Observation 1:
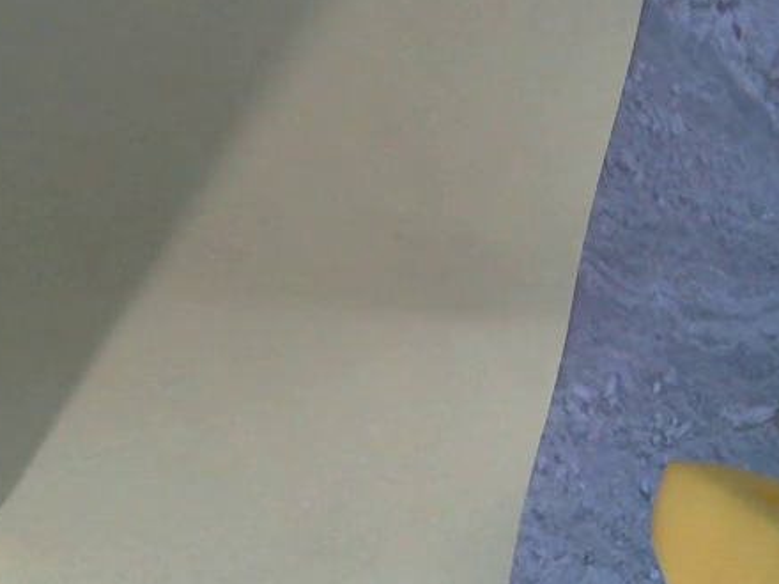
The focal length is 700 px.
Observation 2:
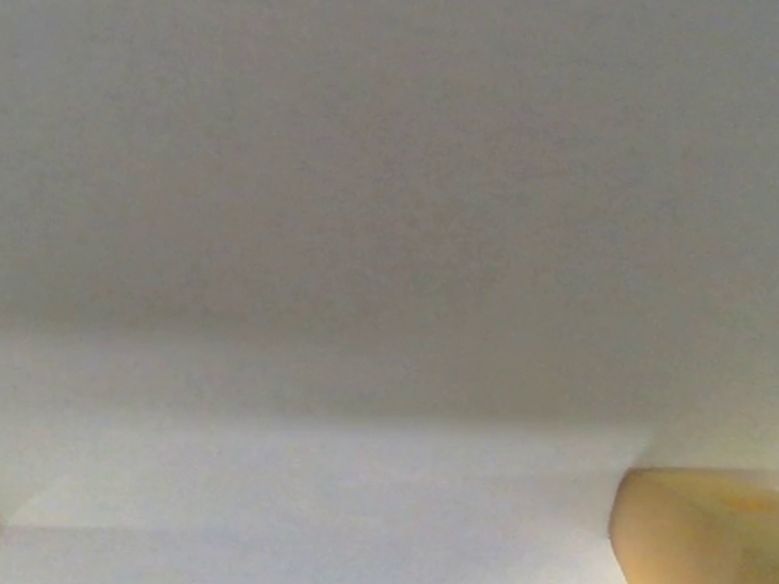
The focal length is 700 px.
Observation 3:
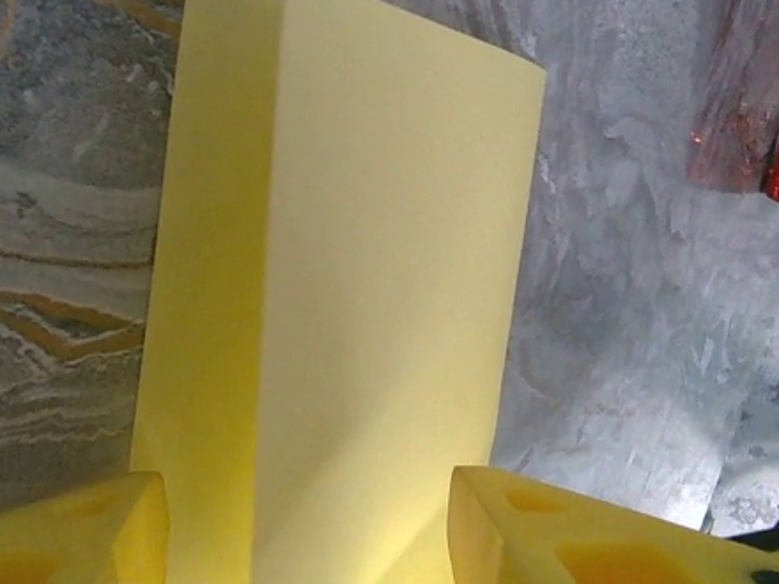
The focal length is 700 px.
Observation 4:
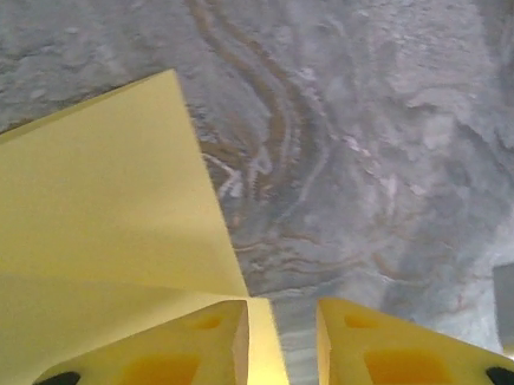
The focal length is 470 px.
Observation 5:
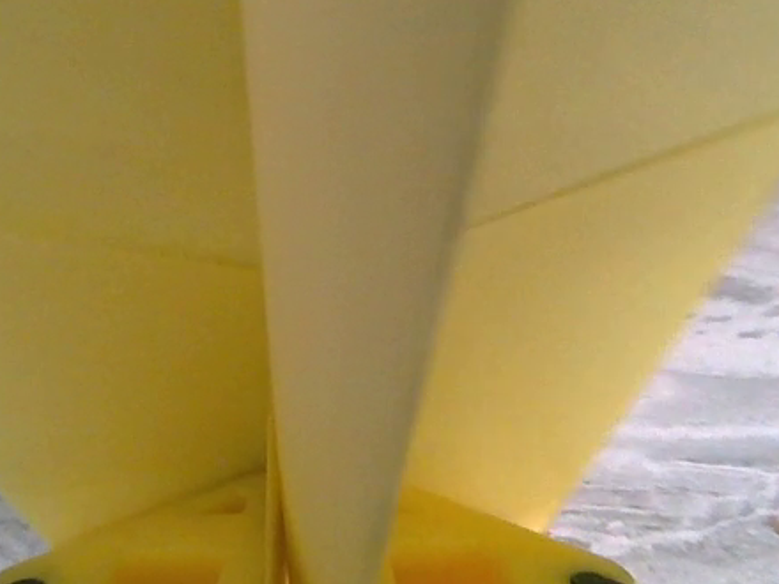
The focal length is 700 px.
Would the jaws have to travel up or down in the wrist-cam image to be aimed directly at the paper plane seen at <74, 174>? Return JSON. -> {"answer": "up"}
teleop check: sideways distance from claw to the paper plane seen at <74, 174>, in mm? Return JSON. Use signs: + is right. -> {"right_mm": -26}
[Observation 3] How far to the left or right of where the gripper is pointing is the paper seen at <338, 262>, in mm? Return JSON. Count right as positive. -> {"right_mm": 5}
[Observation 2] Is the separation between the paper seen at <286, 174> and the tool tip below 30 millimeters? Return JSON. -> {"answer": false}
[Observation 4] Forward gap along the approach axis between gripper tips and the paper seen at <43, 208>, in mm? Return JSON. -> {"answer_mm": 15}
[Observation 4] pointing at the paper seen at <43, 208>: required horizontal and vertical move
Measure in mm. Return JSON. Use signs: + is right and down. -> {"right_mm": -51, "down_mm": -17}
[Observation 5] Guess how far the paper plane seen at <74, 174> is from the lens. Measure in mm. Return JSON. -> {"answer_mm": 77}
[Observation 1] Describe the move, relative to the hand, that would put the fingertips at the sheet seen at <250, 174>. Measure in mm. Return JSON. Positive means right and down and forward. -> {"right_mm": -8, "down_mm": -39, "forward_mm": 22}
